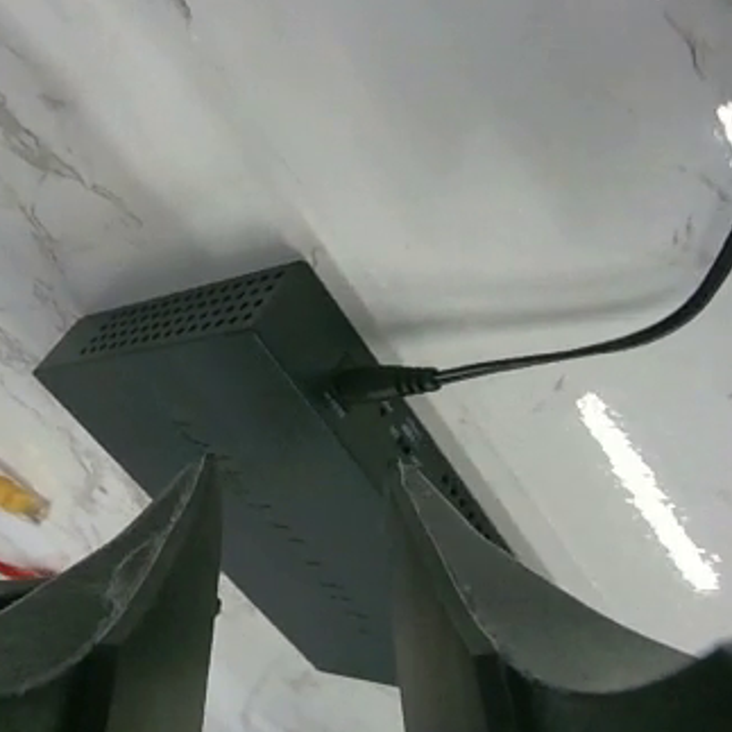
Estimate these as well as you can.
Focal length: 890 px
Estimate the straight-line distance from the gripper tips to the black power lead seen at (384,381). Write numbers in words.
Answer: six centimetres
